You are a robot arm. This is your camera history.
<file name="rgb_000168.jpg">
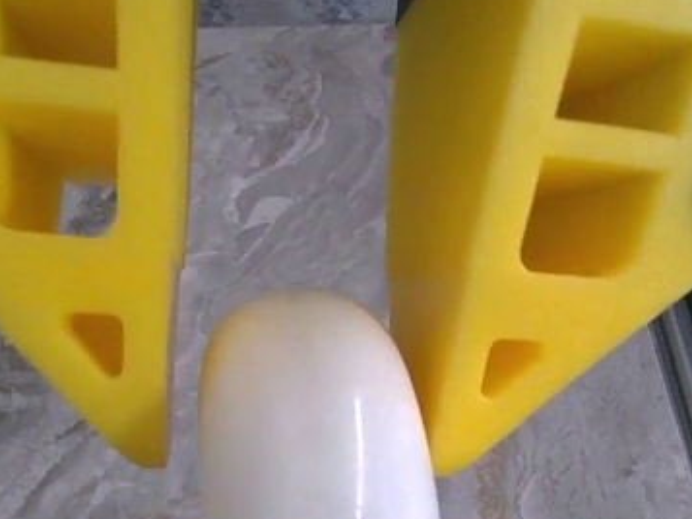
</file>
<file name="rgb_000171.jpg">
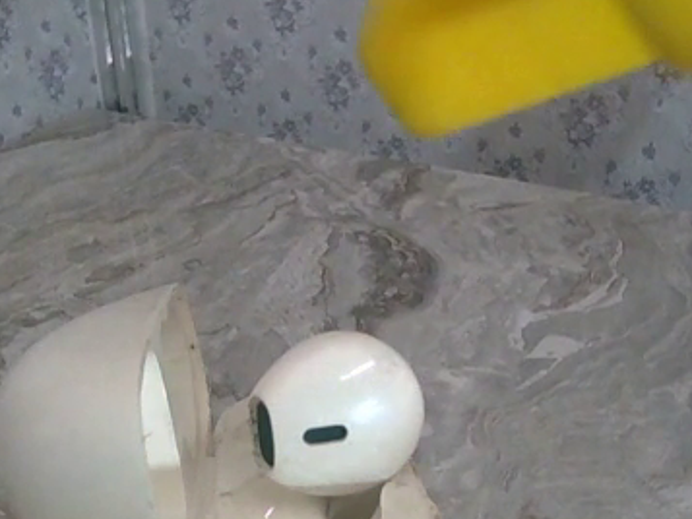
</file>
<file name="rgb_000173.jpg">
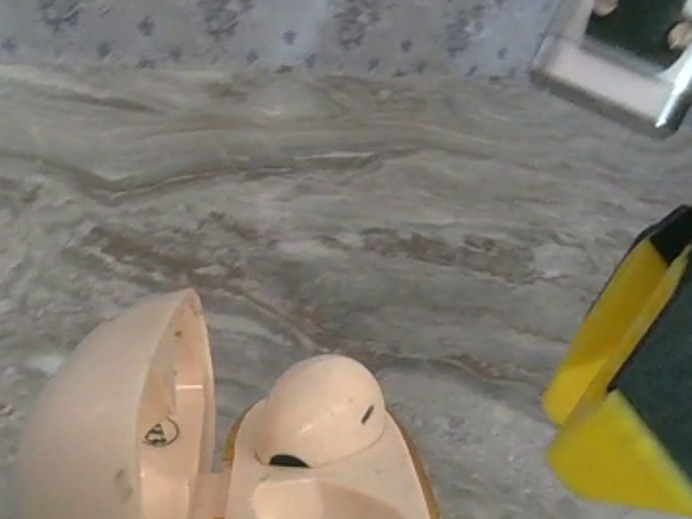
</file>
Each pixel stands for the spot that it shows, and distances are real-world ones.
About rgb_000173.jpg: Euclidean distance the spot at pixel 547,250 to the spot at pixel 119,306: 11.2 in
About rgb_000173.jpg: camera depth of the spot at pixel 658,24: 7.3 in
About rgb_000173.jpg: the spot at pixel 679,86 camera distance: 7.6 in
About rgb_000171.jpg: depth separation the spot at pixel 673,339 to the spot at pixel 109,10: 13.9 in
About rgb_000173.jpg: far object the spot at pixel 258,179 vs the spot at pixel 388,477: the spot at pixel 258,179
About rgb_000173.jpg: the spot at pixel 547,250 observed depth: 19.8 in
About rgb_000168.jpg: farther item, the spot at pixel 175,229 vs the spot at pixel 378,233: the spot at pixel 378,233
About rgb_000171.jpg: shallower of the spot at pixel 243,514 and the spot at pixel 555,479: the spot at pixel 243,514
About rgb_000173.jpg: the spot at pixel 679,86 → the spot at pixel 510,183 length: 14.6 in
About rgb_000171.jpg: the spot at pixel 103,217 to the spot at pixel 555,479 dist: 14.7 in
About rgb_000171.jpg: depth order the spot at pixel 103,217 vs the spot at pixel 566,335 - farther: the spot at pixel 103,217
